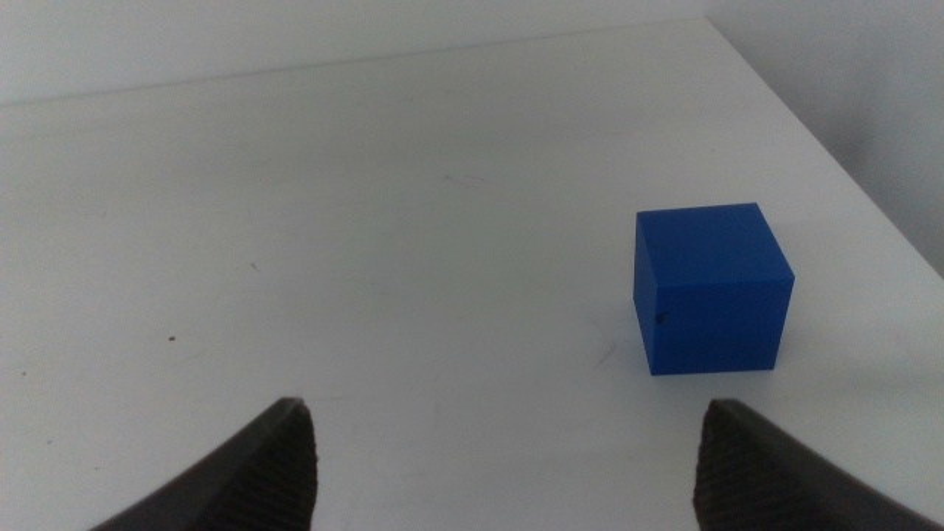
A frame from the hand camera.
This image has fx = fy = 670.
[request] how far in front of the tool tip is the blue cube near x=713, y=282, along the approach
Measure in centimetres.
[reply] Approx. 13.6 cm
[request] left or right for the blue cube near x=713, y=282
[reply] Right
